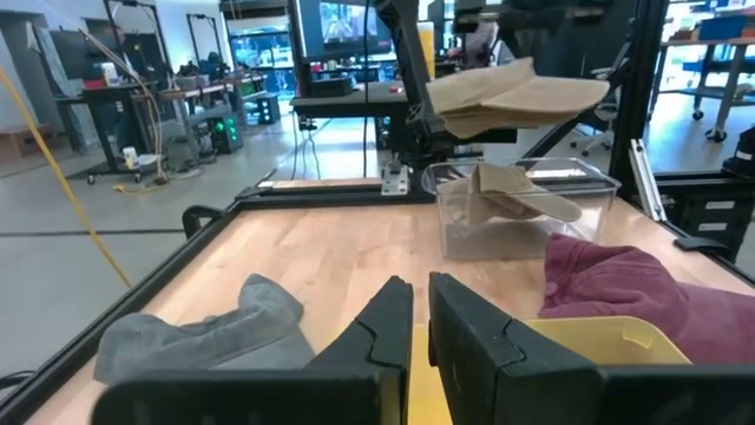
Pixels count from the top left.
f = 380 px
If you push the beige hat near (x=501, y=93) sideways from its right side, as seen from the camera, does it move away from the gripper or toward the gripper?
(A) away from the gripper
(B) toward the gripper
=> (B) toward the gripper
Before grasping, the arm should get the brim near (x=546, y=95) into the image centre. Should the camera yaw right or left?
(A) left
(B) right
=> (B) right
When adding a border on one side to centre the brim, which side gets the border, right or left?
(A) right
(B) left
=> (A) right
